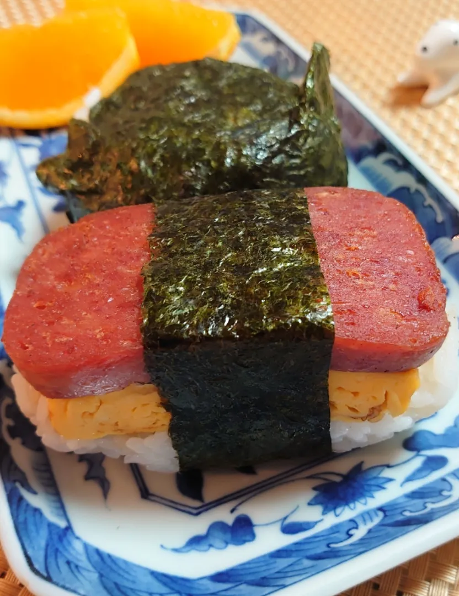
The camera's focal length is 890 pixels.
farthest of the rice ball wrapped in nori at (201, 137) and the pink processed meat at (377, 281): rice ball wrapped in nori
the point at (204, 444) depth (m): 0.201
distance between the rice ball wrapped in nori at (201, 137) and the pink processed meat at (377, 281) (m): 0.070
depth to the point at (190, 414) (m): 0.195
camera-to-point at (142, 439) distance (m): 0.203
